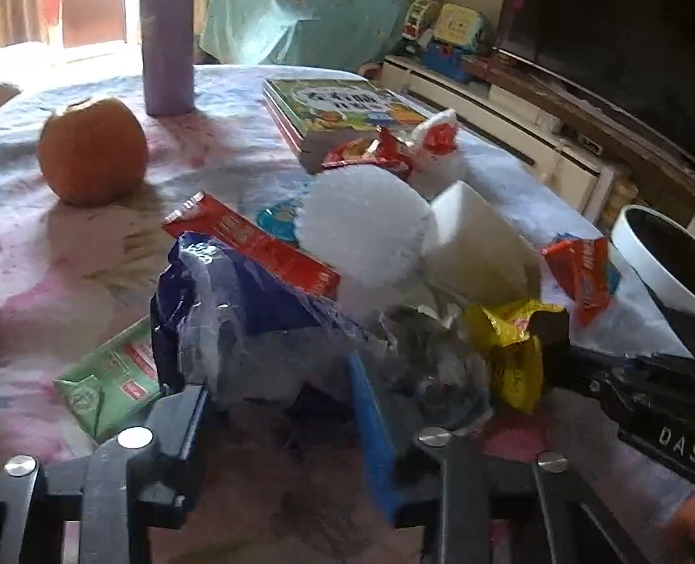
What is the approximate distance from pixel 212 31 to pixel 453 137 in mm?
2100

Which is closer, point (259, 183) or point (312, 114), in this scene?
point (259, 183)

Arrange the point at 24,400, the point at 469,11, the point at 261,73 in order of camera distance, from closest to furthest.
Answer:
the point at 24,400 < the point at 261,73 < the point at 469,11

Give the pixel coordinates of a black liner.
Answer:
[671, 263]

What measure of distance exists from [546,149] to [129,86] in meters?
1.25

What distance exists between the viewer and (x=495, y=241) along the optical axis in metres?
0.20

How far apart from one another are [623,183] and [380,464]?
137.2cm

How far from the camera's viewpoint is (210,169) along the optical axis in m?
0.29

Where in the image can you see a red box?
(254, 243)

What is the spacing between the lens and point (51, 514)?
5.4 centimetres

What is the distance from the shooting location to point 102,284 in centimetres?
18.6

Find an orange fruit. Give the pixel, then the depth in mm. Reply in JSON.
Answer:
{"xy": [94, 152], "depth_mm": 214}

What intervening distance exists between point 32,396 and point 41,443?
0.081 feet

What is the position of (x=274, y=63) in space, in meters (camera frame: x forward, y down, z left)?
(1.510, -0.926, 0.285)

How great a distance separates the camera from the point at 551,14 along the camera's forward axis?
113.4 cm

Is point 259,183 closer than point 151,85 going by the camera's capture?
Yes

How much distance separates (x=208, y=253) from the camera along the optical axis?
0.375 ft

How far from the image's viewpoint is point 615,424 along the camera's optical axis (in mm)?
179

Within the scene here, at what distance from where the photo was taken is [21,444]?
0.384 feet

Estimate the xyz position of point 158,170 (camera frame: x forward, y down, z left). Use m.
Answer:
(0.281, -0.087, 0.146)
